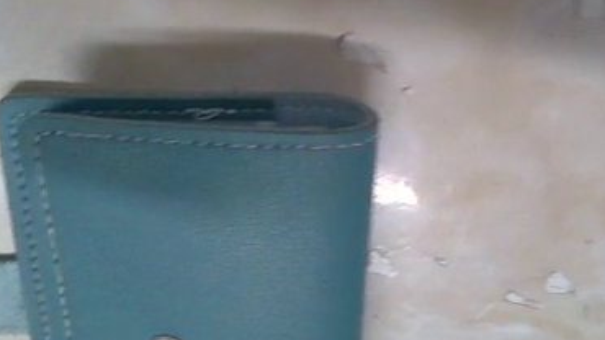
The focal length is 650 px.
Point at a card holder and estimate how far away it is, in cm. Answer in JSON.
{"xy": [193, 228], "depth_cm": 12.5}
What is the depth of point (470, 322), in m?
0.169
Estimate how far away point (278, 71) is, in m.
0.138
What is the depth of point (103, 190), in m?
0.124
